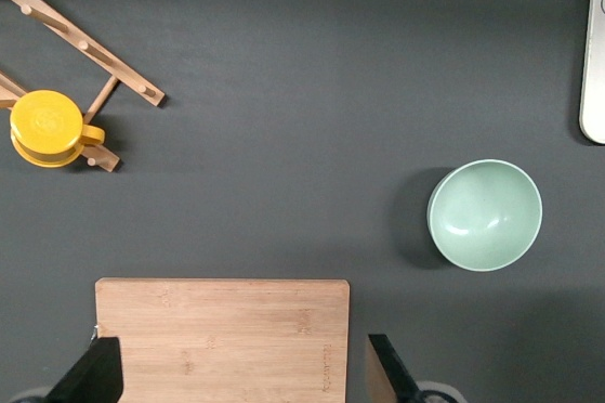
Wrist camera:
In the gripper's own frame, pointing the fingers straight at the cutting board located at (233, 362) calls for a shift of 1.7 inches left and 7.2 inches down.
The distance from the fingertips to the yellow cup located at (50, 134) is 14.4 inches.
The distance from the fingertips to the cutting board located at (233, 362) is 16.7 inches.
